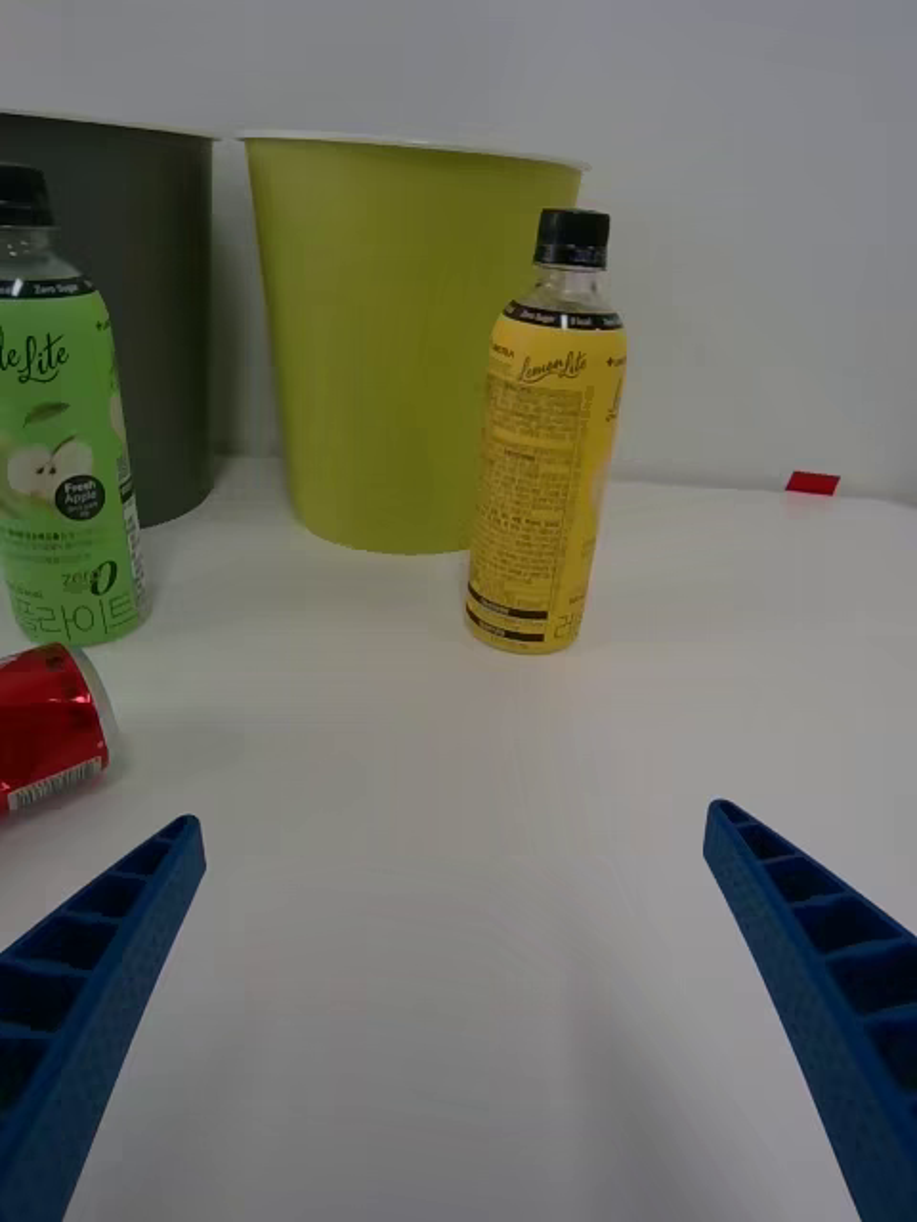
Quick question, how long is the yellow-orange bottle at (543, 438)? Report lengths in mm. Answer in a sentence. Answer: The maximum extent of the yellow-orange bottle at (543, 438) is roughly 203 mm.
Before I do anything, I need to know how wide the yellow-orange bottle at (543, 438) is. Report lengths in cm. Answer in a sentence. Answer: In reality, the yellow-orange bottle at (543, 438) is 6.1 cm wide.
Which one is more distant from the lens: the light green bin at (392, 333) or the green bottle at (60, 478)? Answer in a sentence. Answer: In this photo, of the light green bin at (392, 333) and the green bottle at (60, 478), the more distant one is the light green bin.
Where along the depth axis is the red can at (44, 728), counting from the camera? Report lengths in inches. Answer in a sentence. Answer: The distance from the camera to the red can at (44, 728) is 10.1 in.
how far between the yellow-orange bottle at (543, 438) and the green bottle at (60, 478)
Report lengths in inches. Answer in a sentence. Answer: As the crow flies, the yellow-orange bottle at (543, 438) to the green bottle at (60, 478) is 8.4 in.
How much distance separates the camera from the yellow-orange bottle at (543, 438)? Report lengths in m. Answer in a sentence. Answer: From the lens, the yellow-orange bottle at (543, 438) is about 0.331 m away.
